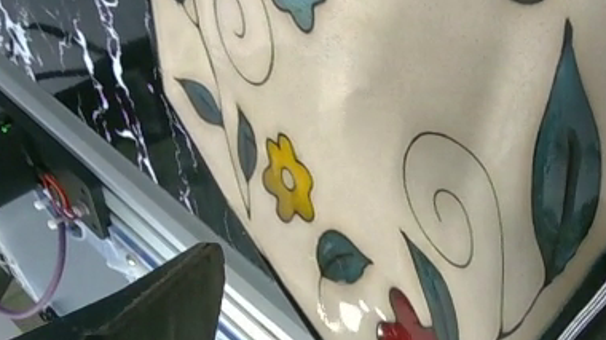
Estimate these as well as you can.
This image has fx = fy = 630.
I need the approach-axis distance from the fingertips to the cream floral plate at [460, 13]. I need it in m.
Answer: 0.039 meters ahead.
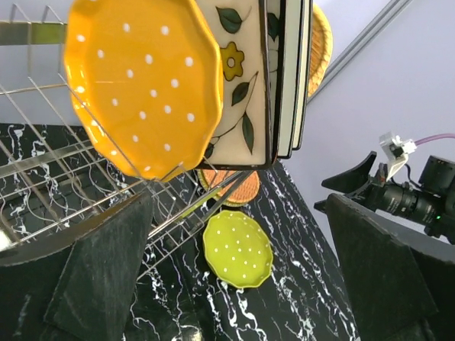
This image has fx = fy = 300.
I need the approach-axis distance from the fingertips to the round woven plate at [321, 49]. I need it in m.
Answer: 0.248 meters ahead.
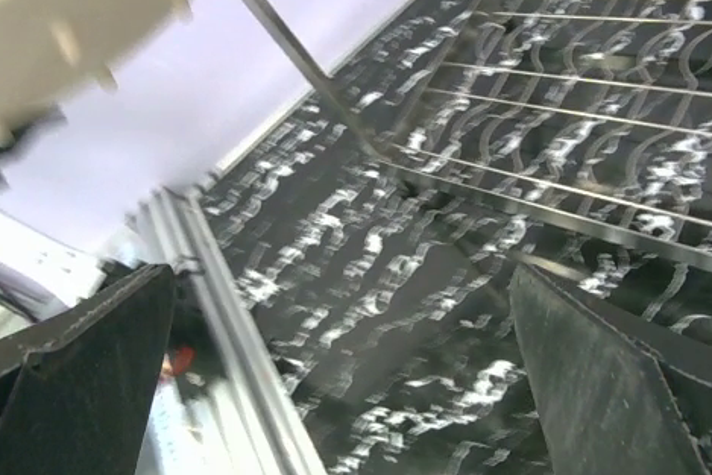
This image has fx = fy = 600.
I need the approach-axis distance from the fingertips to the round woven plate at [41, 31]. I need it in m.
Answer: 0.105 meters ahead.
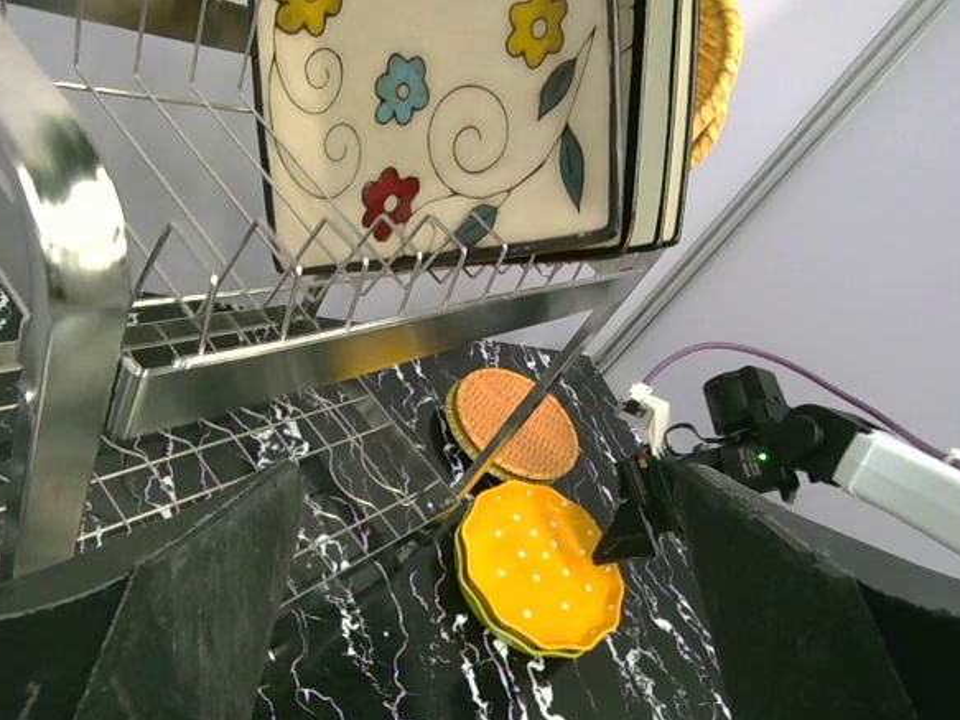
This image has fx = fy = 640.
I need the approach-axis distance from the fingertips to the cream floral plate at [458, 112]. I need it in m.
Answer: 0.234 meters ahead.
